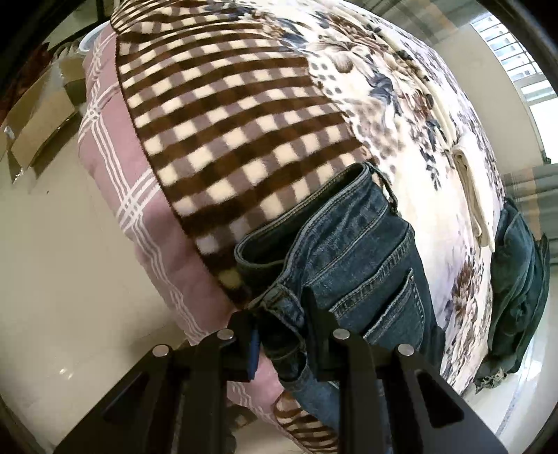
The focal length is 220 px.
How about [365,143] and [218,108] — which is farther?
[365,143]

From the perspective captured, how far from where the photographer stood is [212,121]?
14.5 centimetres

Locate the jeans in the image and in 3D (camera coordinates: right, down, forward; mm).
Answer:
(352,251), at (49, 11, 139)

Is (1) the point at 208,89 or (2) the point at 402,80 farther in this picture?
(2) the point at 402,80

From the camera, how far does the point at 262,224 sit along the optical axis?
0.504 ft

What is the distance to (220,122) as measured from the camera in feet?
0.482

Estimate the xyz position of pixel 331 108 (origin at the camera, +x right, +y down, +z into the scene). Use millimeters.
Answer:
(53, -130, 188)

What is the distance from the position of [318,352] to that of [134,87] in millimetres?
241

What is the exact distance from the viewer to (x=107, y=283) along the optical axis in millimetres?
425

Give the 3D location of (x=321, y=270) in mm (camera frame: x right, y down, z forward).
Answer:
(25, 21, 128)

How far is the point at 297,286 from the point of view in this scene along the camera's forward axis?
115mm

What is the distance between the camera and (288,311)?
102mm

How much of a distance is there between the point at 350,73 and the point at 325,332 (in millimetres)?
300

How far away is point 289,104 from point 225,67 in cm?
7.3

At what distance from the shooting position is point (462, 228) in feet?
1.012

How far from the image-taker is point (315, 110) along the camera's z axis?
7.04 inches

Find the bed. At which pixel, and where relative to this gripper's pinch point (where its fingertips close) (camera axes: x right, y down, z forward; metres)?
(223,115), offset (-0.045, -0.131, 0.017)

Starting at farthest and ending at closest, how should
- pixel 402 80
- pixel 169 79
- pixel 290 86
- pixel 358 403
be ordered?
pixel 402 80 > pixel 290 86 > pixel 169 79 > pixel 358 403

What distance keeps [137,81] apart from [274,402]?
1.116ft
